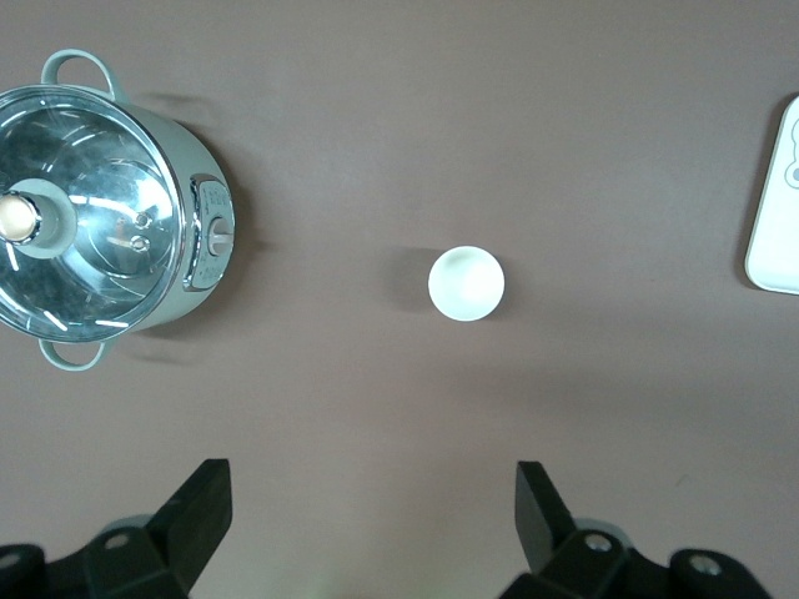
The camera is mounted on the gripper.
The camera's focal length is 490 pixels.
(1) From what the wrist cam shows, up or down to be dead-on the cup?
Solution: up
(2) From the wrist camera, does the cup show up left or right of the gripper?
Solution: right
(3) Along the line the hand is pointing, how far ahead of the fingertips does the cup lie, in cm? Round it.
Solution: 34
